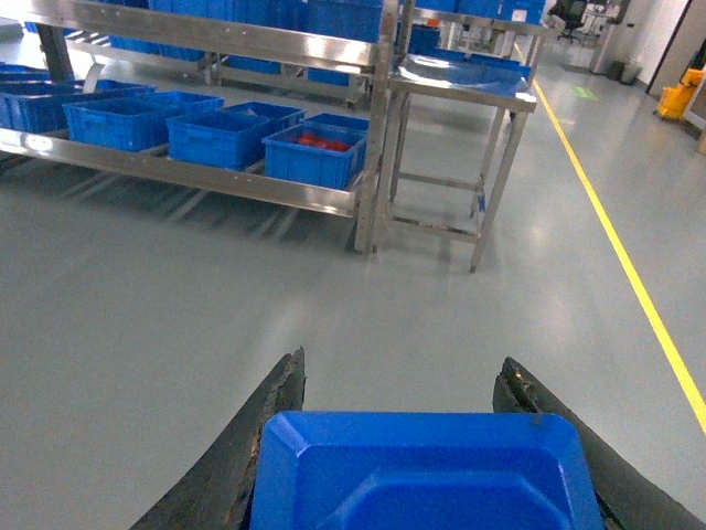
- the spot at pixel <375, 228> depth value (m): 2.03
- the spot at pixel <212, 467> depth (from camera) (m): 0.07
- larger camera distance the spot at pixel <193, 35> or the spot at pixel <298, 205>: spot at pixel <298, 205>
